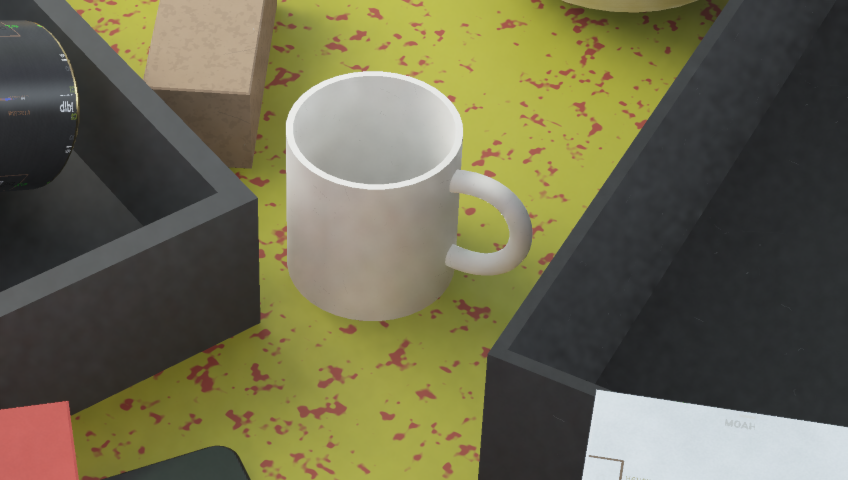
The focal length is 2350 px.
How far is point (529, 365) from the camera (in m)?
0.851
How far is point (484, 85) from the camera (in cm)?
114.5
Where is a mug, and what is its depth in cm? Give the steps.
Location: (384, 225)
Edges: (335, 77), (434, 301)
Apparent size = √((434 − 335)² + (301 − 77)²) = 245 px
Actual size ≈ 10.8 cm
Depth = focal length × actual size ÷ apparent size = 2350 × 10.8 ÷ 245 = 103.6 cm
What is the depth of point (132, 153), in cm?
103.7
